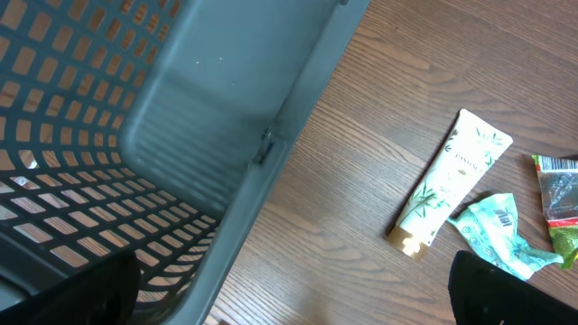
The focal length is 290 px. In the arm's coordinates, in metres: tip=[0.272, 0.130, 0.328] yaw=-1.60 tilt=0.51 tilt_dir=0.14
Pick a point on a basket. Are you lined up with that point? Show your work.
Basket: pixel (161, 90)
Going straight down, the gripper lands at: (311, 198)
Error right in the picture: about -0.239 m
Error up in the picture: about 0.164 m
Picture right, in the arm's axes = (cos(yaw), sin(yaw)) = (cos(-1.60), sin(-1.60)) = (-0.029, -1.000)
Picture up, in the arm's axes = (-sin(yaw), cos(yaw)) = (1.000, -0.029)
Move = error right * picture right + error up * picture up = -0.239 * (-0.029, -1.000) + 0.164 * (1.000, -0.029) = (0.171, 0.234) m
New position = tip + move = (0.272, 0.130) + (0.171, 0.234) = (0.443, 0.364) m
Distance to move = sqrt(0.171^2 + 0.234^2) = 0.290 m
Lined up (within 0.02 m)? 0.290 >= 0.02, so no
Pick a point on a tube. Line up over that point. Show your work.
Tube: pixel (476, 143)
Going straight down, the gripper lands at: (311, 198)
Error right in the picture: about 0.221 m
Error up in the picture: about 0.076 m
Picture right, in the arm's axes = (cos(yaw), sin(yaw)) = (cos(-1.60), sin(-1.60)) = (-0.029, -1.000)
Picture up, in the arm's axes = (-sin(yaw), cos(yaw)) = (1.000, -0.029)
Move = error right * picture right + error up * picture up = 0.221 * (-0.029, -1.000) + 0.076 * (1.000, -0.029) = (0.070, -0.223) m
New position = tip + move = (0.272, 0.130) + (0.070, -0.223) = (0.342, -0.093) m
Distance to move = sqrt(0.070^2 + (-0.223)^2) = 0.234 m
Lined up before the move (within 0.02 m)? 0.234 >= 0.02, so no
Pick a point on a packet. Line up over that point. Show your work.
Packet: pixel (486, 224)
Going straight down, the gripper lands at: (311, 198)
Error right in the picture: about 0.227 m
Error up in the picture: about -0.028 m
Picture right, in the arm's axes = (cos(yaw), sin(yaw)) = (cos(-1.60), sin(-1.60)) = (-0.029, -1.000)
Picture up, in the arm's axes = (-sin(yaw), cos(yaw)) = (1.000, -0.029)
Move = error right * picture right + error up * picture up = 0.227 * (-0.029, -1.000) + (-0.028) * (1.000, -0.029) = (-0.035, -0.226) m
New position = tip + move = (0.272, 0.130) + (-0.035, -0.226) = (0.237, -0.096) m
Distance to move = sqrt((-0.035)^2 + (-0.226)^2) = 0.229 m
Lined up before the move (within 0.02 m)? 0.229 >= 0.02, so no
